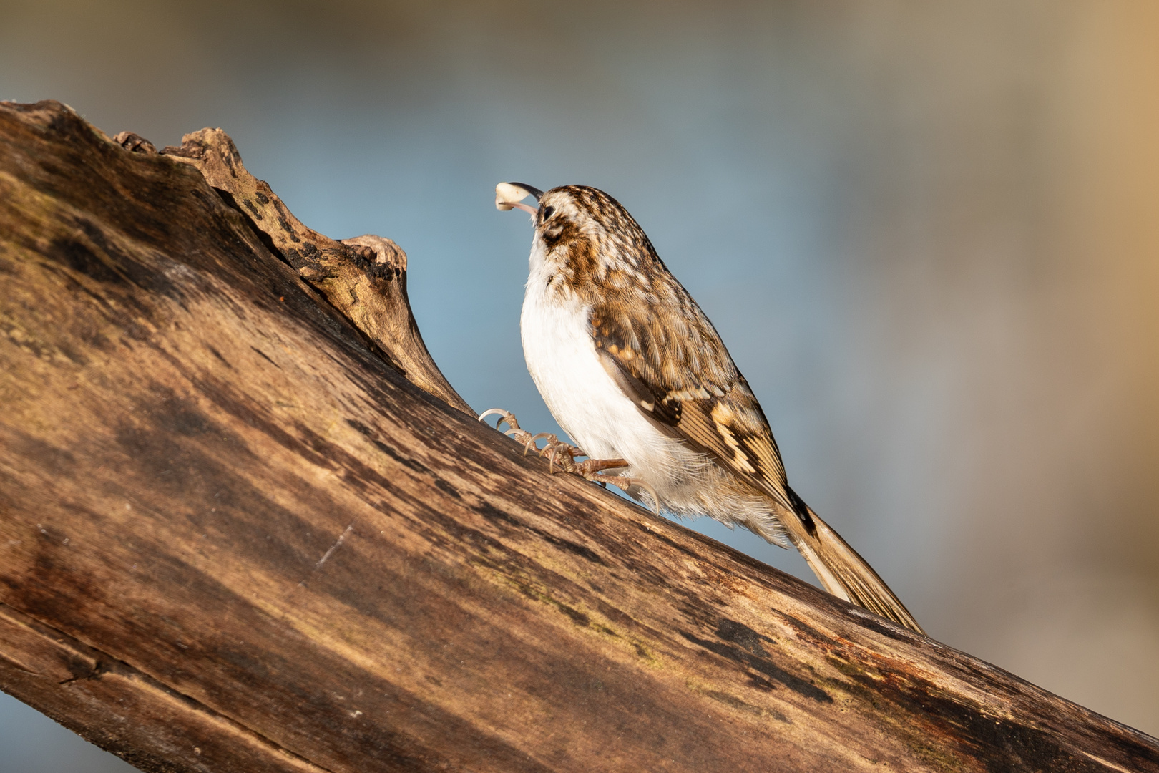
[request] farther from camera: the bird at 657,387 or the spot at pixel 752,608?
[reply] bird at 657,387
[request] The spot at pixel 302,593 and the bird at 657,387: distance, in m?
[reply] 0.09
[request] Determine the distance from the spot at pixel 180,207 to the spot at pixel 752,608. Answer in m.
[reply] 0.10
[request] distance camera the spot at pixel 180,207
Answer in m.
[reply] 0.16
